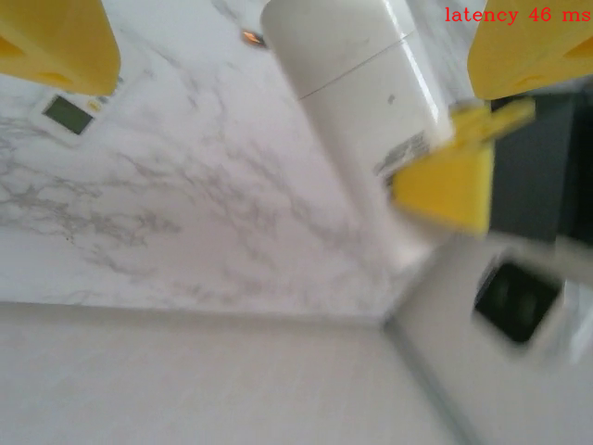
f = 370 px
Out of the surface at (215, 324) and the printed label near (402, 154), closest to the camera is the printed label near (402, 154).
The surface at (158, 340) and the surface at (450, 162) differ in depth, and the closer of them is the surface at (450, 162).
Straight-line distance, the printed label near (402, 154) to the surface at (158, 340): 54.6 centimetres.
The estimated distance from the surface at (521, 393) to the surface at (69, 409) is 73.2 centimetres.
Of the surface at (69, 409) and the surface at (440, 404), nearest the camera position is the surface at (69, 409).
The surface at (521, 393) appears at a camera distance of 66.5 centimetres.
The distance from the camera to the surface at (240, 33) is 40.4 centimetres.
